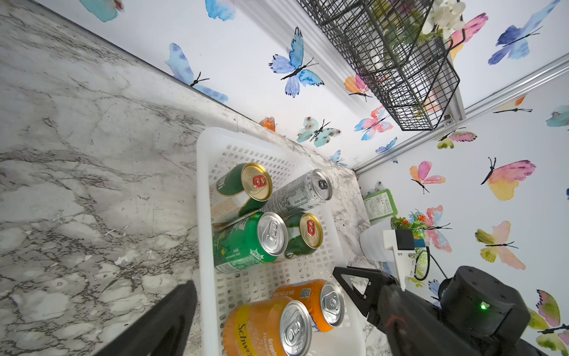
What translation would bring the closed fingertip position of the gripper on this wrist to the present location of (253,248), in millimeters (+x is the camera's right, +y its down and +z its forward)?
(-41, 26, 149)

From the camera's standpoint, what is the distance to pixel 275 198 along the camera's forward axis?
1.219 feet

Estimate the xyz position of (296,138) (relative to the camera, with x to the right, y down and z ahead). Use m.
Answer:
(0.029, -0.127, 0.624)

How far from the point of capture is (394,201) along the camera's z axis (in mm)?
785

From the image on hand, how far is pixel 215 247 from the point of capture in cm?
29.1

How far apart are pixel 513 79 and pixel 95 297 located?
101.5 centimetres

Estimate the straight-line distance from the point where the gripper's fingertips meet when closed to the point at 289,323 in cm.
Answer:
17.0

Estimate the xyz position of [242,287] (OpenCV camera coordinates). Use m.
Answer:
(-0.073, 0.162, 0.327)

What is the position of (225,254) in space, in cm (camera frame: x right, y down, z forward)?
(-8.6, 9.4, 27.6)

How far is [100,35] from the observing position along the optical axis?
321 mm

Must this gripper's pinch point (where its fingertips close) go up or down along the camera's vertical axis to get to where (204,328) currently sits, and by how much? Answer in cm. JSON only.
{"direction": "down", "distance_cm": 7.7}

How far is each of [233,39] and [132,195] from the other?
301 mm

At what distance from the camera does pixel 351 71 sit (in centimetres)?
47.3

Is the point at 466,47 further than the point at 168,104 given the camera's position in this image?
Yes

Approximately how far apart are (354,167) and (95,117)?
0.811 metres

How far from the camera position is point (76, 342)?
0.628 feet

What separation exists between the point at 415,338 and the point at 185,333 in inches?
3.76

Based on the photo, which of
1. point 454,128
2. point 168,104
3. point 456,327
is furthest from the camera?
point 454,128

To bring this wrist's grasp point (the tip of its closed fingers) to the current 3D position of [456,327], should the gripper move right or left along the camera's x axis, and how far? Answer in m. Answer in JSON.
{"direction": "right", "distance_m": 0.200}

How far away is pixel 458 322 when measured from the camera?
23.2 cm

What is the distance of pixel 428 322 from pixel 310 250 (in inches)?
9.75

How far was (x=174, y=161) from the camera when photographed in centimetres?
32.5

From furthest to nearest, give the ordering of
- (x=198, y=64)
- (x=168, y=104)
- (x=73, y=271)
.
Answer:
(x=198, y=64) > (x=168, y=104) > (x=73, y=271)

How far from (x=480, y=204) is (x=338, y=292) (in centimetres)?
60.8

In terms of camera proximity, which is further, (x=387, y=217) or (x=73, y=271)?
(x=387, y=217)

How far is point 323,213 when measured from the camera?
40.4cm

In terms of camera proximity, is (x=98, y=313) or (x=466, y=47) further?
(x=466, y=47)
